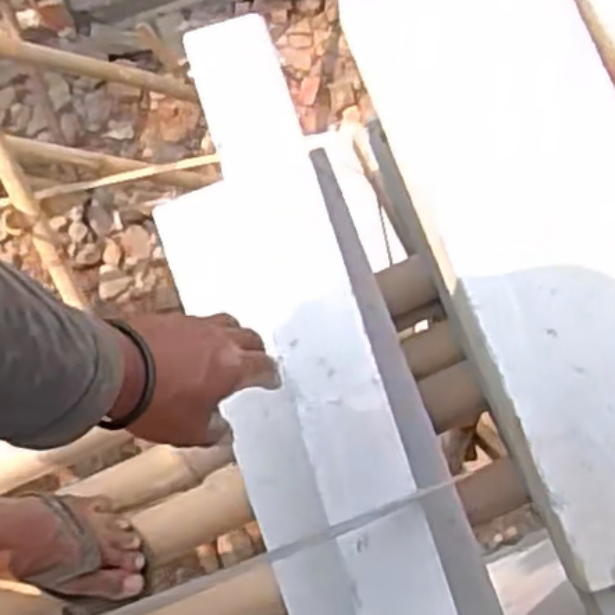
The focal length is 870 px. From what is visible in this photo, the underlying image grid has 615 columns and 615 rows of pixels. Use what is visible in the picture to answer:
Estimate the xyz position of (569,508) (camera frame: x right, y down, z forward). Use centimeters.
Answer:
(22.1, 16.9, 71.1)

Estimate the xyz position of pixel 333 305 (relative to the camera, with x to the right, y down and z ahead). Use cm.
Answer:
(2.2, -0.1, 72.3)

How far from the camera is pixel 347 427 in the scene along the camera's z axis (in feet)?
2.230

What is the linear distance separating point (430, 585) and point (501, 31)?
19.71 inches

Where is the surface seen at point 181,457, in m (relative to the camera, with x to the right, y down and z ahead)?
(-0.146, 0.174, 1.015)

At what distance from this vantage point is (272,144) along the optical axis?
84.5 centimetres

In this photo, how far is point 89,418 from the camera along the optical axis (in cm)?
45.6

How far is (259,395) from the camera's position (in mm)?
919

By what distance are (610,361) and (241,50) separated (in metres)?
0.432

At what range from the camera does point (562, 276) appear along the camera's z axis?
76.1cm

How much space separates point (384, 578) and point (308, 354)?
0.188 meters

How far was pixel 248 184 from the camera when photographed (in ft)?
2.860

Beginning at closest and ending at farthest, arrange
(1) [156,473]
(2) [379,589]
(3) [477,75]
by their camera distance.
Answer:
(2) [379,589] → (3) [477,75] → (1) [156,473]

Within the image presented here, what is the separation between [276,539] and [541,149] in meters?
0.475

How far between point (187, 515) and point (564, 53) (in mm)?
617

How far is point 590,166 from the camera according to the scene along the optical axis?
0.791 metres

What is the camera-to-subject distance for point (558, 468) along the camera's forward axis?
2.352 ft

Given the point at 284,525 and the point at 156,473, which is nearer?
the point at 284,525

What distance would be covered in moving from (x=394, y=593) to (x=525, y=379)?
0.715ft

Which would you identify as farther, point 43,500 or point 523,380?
point 43,500

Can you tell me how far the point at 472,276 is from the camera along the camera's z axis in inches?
30.14

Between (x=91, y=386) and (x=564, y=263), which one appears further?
(x=564, y=263)

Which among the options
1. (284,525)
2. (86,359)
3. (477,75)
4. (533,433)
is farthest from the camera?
(284,525)
